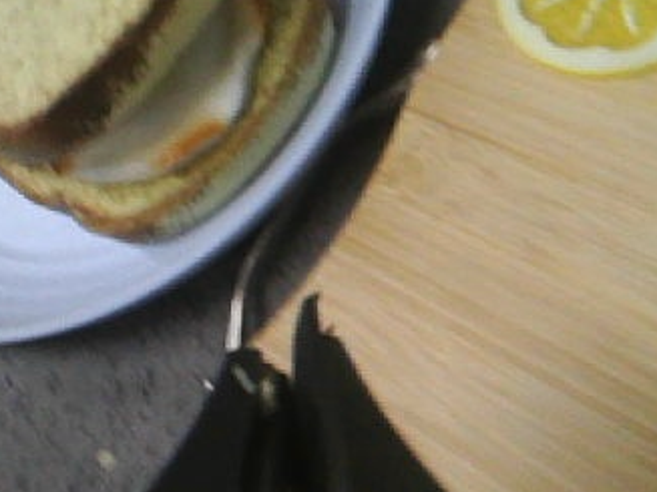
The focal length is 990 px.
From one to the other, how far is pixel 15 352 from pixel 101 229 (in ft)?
0.174

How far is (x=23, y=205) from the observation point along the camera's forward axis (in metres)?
0.312

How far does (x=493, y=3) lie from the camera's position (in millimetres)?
255

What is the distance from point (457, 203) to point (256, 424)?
15.6 centimetres

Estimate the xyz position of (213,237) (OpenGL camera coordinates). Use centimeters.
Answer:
(-2.9, 0.2, -25.1)

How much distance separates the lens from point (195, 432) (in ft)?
0.305

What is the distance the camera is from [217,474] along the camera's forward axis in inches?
3.38

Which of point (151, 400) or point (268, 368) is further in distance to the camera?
point (151, 400)

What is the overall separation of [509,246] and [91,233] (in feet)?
0.425

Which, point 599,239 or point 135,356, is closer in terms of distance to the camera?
point 599,239

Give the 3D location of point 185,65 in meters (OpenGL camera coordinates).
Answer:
(-0.037, 0.047, -0.255)

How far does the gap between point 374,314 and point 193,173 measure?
0.063m

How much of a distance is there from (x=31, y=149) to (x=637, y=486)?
157 mm

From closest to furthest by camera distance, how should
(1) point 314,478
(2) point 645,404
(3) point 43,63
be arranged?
(1) point 314,478 → (2) point 645,404 → (3) point 43,63

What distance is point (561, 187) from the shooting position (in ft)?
0.776

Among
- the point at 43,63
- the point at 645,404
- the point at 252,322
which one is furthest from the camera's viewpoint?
the point at 252,322

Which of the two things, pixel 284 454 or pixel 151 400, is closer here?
pixel 284 454

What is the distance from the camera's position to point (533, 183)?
0.239 meters

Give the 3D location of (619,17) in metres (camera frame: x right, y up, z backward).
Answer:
(0.070, 0.056, -0.241)

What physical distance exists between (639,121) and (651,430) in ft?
0.230

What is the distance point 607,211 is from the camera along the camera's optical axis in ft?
0.759

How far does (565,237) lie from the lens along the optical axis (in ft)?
0.763

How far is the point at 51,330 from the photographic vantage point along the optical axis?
257 mm
